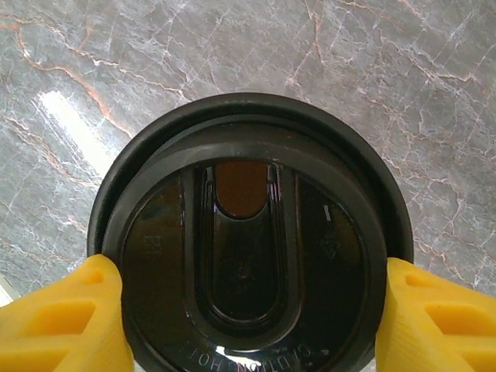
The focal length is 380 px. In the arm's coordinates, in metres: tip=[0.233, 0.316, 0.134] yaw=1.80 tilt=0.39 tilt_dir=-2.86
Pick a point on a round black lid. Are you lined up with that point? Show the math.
Round black lid: at (247, 242)
Where the gripper would land: (261, 272)
Gap right in the image: about -0.004 m
Gap up in the image: about 0.007 m
Image right, in the arm's axes = (cos(yaw), sin(yaw)) = (cos(1.80), sin(1.80)) = (-0.227, 0.974)
Image up, in the arm's axes = (-sin(yaw), cos(yaw)) = (-0.974, -0.227)
Move = gap right * image right + gap up * image up = -0.004 * (-0.227, 0.974) + 0.007 * (-0.974, -0.227) = (-0.006, -0.005) m
Target = tip + move = (0.233, 0.316) + (-0.006, -0.005) = (0.227, 0.311) m
Distance to move = sqrt((-0.006)^2 + (-0.005)^2) = 0.008 m
Lined up (within 0.02 m)? 0.008 < 0.02, so yes
